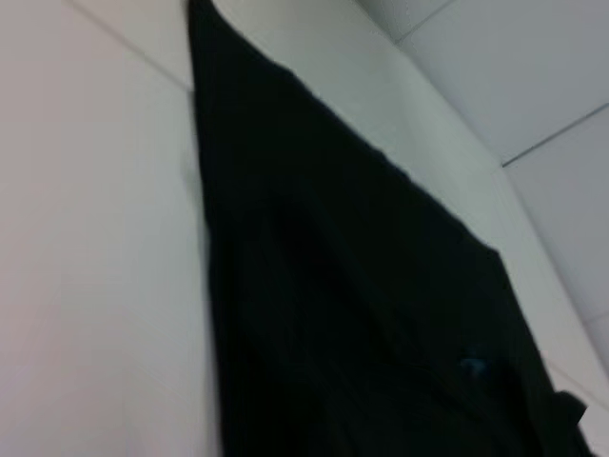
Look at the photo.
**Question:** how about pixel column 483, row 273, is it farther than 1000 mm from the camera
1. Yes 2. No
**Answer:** 2.

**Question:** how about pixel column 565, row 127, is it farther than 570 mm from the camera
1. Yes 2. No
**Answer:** 1.

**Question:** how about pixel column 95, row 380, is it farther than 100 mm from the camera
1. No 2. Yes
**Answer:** 2.

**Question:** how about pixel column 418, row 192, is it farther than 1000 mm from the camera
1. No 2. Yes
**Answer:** 1.

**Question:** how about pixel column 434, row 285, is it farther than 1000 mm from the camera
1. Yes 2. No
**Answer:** 2.

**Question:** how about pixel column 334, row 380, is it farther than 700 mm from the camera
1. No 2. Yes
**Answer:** 1.

